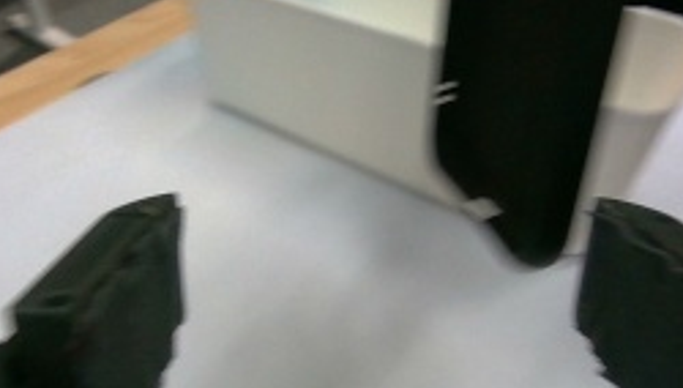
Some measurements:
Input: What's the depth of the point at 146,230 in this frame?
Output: The point at 146,230 sits about 3.4 inches away.
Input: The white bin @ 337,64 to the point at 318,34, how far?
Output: approx 0.7 inches
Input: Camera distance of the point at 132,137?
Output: It's roughly 14.5 inches from the lens.
